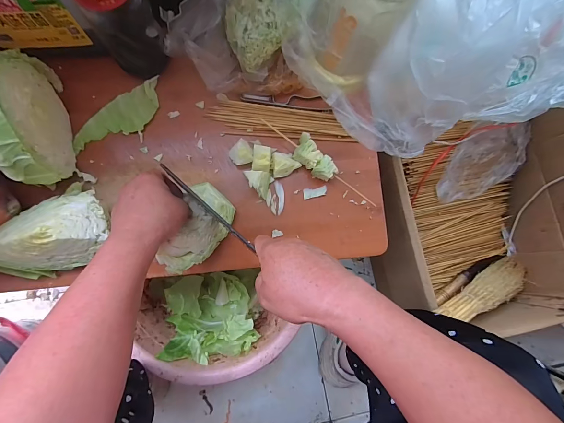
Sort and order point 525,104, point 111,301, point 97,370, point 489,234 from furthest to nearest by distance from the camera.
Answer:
point 489,234 > point 525,104 > point 111,301 > point 97,370

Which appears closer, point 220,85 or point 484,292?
point 220,85

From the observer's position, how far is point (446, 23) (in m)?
0.270

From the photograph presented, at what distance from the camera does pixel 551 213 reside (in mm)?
567

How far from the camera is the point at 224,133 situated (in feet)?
1.499

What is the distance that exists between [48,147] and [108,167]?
82 millimetres

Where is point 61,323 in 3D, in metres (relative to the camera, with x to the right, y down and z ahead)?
(-0.169, 0.085, 0.218)

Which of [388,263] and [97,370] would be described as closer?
[97,370]

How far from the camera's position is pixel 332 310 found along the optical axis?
0.810 feet

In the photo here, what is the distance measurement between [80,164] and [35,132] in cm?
9.2

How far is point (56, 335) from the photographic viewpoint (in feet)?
0.690

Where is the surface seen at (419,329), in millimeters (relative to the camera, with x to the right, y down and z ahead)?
(110, 95, 240)

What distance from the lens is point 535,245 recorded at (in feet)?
1.977

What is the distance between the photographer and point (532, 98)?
0.412 m

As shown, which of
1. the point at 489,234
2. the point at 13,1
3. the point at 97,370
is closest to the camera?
the point at 97,370

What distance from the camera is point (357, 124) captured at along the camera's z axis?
1.457 feet

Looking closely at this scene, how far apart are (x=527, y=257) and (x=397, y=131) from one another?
44.1 cm

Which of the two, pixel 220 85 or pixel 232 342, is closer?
pixel 220 85

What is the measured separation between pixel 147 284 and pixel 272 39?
0.527 metres

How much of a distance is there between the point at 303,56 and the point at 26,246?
1.441 ft

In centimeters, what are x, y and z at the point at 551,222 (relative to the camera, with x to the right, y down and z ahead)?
(49.9, 2.0, 57.0)

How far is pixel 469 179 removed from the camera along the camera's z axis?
23.38 inches

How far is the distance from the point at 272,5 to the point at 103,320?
1.341 ft
